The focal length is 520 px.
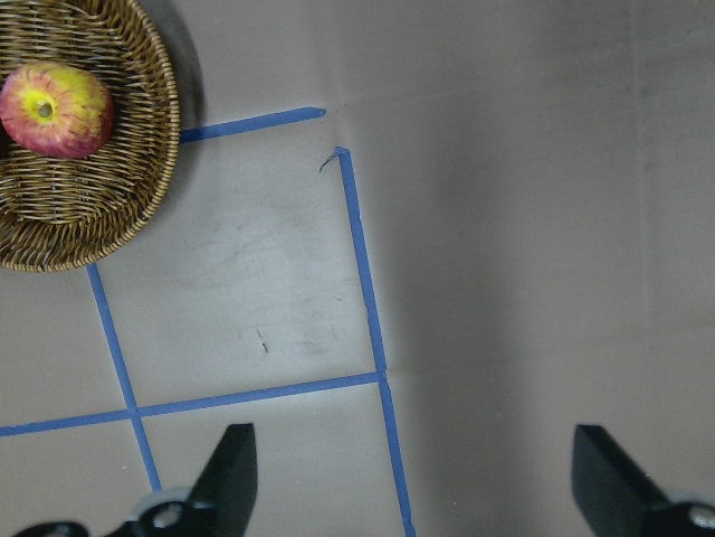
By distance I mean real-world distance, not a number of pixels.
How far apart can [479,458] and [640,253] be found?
0.770 ft

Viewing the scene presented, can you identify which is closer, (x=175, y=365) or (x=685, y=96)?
(x=685, y=96)

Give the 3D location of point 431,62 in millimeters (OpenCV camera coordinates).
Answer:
(55, -164, 412)

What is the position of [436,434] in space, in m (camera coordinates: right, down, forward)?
(0.069, 0.156, 0.483)

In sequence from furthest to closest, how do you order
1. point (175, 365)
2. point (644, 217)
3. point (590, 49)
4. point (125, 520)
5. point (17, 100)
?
point (125, 520)
point (175, 365)
point (644, 217)
point (590, 49)
point (17, 100)

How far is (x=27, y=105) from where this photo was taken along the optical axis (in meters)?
0.363

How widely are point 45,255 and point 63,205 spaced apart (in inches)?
1.81

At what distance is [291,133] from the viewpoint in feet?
1.403

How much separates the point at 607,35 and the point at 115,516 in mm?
625

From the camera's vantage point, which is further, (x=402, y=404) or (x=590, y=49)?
(x=402, y=404)

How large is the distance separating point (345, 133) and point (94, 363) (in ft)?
1.021

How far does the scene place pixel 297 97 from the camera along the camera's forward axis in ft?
1.381

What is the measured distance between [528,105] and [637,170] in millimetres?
106

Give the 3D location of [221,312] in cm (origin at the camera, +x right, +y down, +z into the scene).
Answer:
(-12.6, 4.1, 46.3)

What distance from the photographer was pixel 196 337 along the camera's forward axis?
0.469 meters

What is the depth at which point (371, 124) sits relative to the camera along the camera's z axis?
0.424m

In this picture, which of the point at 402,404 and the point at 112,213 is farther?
the point at 402,404

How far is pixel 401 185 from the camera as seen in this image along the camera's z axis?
43.4 cm

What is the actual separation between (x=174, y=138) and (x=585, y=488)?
362 mm

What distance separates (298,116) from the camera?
42.4 centimetres

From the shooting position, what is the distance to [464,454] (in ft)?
1.599

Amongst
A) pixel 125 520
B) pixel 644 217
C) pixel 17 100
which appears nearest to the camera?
pixel 17 100

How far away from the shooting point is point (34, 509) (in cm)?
51.7
